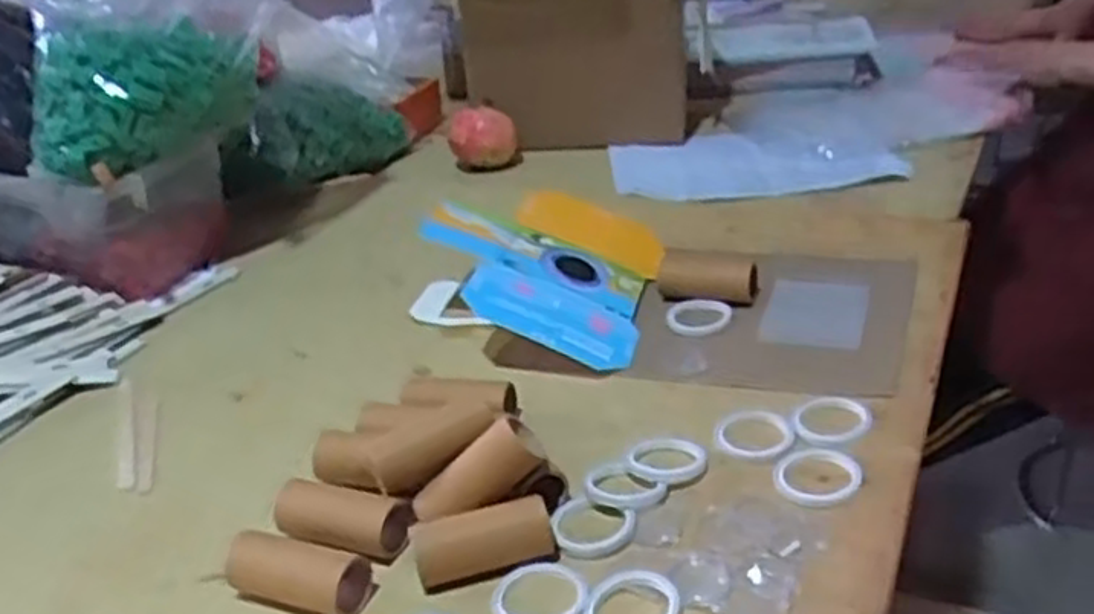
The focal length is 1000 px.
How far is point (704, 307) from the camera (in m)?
0.737
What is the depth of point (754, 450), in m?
0.602
